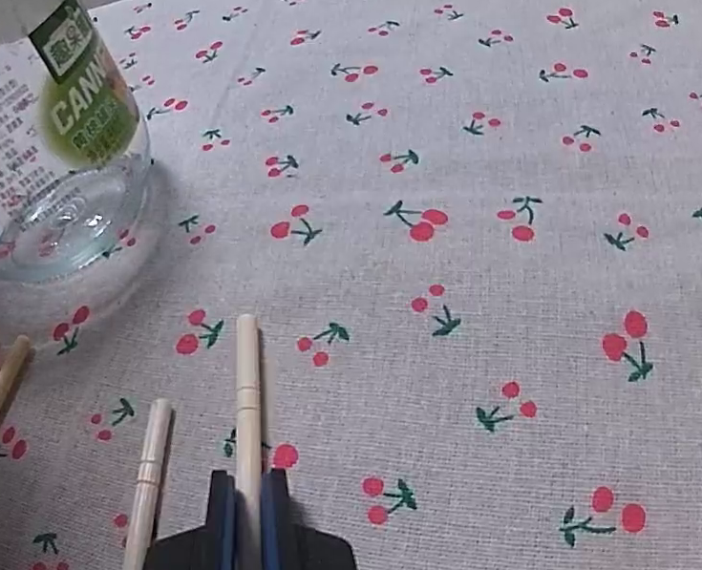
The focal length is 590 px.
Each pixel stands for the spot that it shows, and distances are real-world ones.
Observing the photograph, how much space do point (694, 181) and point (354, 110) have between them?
118 millimetres

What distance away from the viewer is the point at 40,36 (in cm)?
12.9

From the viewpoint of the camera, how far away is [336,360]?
14.4 centimetres

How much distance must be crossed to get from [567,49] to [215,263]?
0.156 metres

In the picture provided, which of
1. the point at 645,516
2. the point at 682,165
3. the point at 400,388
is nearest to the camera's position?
the point at 645,516

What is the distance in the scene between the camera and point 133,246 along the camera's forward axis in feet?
0.605

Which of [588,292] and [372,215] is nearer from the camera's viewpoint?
[588,292]

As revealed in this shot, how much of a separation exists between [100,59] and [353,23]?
0.124 metres

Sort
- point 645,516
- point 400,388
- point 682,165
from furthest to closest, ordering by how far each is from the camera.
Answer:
point 682,165 > point 400,388 > point 645,516

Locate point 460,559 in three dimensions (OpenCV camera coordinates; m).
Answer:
(0.024, 0.055, 0.109)

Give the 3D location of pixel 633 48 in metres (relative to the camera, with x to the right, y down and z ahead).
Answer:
(0.113, -0.093, 0.198)

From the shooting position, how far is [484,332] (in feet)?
0.462

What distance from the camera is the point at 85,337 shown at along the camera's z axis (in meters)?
0.164

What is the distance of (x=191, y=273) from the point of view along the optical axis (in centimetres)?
17.1

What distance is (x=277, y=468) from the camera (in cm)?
13.0

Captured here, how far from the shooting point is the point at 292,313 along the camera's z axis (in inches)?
6.09

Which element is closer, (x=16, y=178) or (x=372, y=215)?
(x=16, y=178)

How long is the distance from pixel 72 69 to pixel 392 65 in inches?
4.75

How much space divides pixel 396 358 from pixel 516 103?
104 millimetres

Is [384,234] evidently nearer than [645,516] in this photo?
No

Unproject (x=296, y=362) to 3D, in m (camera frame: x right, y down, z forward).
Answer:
(-0.014, 0.019, 0.146)

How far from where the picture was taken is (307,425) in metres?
0.134

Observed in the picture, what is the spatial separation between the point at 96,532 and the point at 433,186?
0.437 feet
